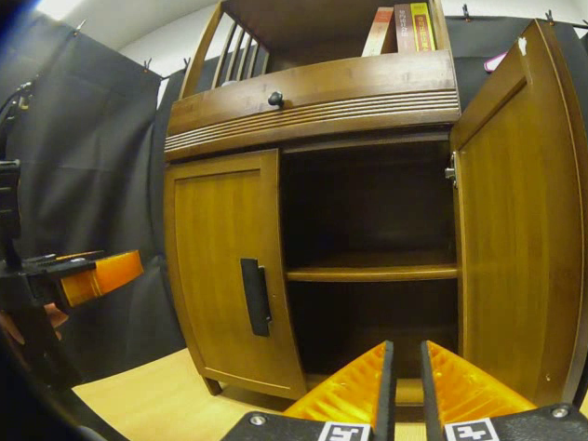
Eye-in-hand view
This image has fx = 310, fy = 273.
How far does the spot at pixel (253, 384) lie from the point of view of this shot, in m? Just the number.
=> 0.534
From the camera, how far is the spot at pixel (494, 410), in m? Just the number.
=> 0.059
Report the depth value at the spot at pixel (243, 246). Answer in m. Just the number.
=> 0.509
